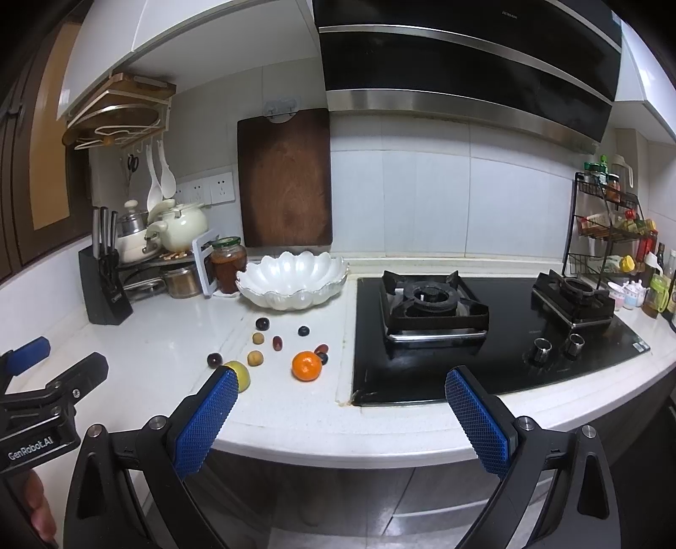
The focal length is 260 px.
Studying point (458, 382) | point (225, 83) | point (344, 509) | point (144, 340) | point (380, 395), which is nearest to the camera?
point (458, 382)

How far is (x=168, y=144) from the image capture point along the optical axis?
0.628 metres

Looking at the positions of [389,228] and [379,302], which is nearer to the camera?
[379,302]

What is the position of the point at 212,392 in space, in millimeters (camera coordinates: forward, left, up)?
(86, 49, -39)

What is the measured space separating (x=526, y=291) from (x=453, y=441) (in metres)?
0.539

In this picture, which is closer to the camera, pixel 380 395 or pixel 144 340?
pixel 380 395

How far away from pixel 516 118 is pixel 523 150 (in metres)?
0.153

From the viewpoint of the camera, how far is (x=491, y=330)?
454 mm

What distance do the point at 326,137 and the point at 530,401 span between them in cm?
71.9

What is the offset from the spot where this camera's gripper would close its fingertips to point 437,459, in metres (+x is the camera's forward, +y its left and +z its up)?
(0.125, -0.116, -0.170)

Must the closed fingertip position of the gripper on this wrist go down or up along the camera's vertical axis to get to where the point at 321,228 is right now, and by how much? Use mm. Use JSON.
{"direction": "up", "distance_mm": 204}

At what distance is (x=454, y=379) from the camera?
102 mm

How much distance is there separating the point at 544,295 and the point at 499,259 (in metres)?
0.218

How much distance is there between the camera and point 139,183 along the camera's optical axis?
0.615 metres

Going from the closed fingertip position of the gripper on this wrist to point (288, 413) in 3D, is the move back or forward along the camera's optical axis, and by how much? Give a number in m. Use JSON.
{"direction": "forward", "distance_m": 0.191}

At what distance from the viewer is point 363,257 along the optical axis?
2.490ft

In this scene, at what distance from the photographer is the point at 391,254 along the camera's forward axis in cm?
75.2

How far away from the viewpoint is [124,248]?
570 mm

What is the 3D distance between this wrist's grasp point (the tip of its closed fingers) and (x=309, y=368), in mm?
254

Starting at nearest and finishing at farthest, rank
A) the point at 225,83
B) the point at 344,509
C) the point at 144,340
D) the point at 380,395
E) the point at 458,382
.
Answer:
1. the point at 458,382
2. the point at 380,395
3. the point at 344,509
4. the point at 144,340
5. the point at 225,83

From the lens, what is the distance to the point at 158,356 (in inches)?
16.49

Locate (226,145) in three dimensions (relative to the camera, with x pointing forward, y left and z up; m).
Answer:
(0.636, 0.343, 0.431)

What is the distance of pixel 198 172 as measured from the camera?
26.54 inches

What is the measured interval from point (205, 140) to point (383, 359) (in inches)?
30.85

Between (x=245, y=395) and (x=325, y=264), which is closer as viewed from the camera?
(x=245, y=395)

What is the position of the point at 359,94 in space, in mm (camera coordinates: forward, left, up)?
(474, -42, 447)

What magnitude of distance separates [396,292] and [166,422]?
57.3cm
